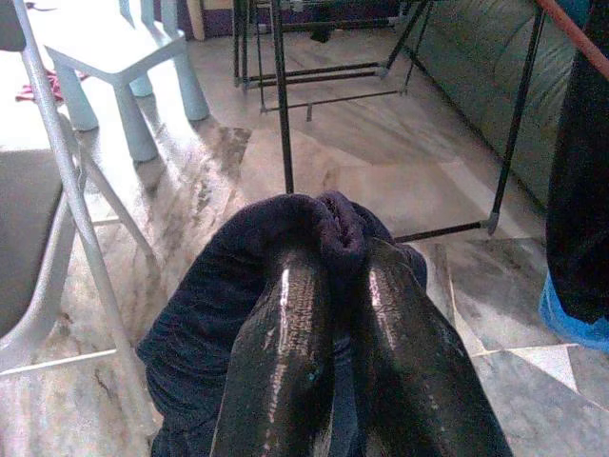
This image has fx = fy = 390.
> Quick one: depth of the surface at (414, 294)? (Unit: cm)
It's about 6.8 cm away.
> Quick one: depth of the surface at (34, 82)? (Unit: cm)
It's about 46.1 cm away.
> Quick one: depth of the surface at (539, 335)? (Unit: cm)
It's about 84.9 cm away.
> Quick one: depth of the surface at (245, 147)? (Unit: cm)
It's about 120.2 cm away.
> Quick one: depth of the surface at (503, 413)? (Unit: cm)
It's about 74.1 cm away.
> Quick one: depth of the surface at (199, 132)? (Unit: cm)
It's about 123.7 cm away.
